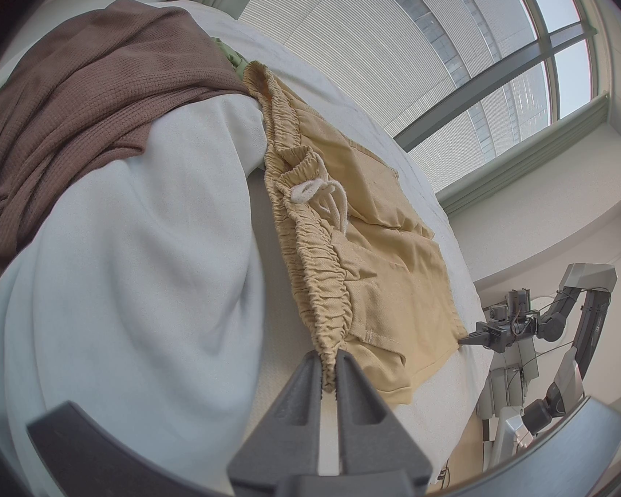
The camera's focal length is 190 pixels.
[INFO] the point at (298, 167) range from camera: 0.133 metres.
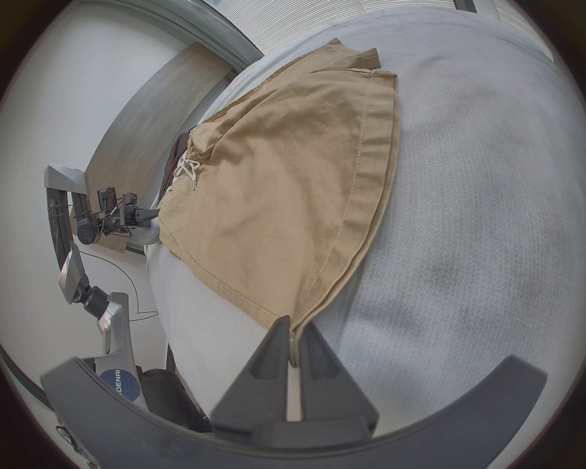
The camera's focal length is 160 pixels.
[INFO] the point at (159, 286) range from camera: 0.291 metres.
